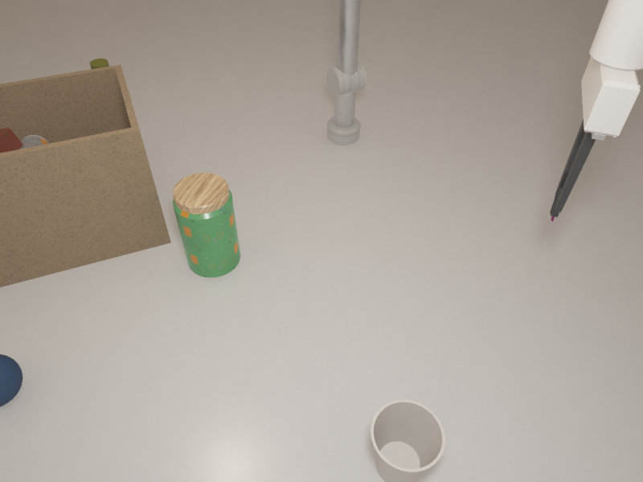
Prompt: Has the jar at [206, 224] got more than 140 cm of space between it and the camera?
Response: No

Prompt: Tell me the distance between the camera and pixel [229, 213]. Measure in centimeters. Digits only.
Response: 73.2

Prompt: Ranking pixel [435, 53] and pixel [449, 276] by distance from the camera, which comes out farther?
Response: pixel [435, 53]

